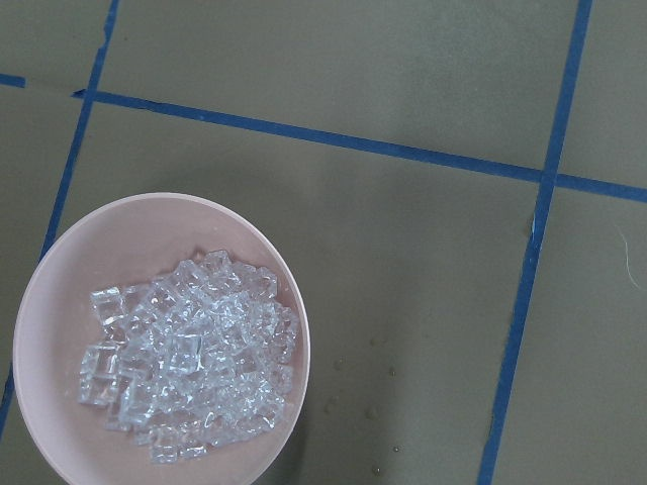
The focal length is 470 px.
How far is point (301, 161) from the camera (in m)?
0.392
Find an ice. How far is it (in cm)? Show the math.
Pixel: (189, 371)
Opposite edges: (159, 276), (219, 446)
Span in pixels = √((219 - 159)² + (446 - 276)²) = 180 px
True span ≈ 13.3 cm
Distance from the camera = focal length · true span / span in pixels = 470 · 13.3 / 180 = 34.7 cm
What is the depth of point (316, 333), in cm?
37.6
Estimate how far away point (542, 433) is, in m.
0.342
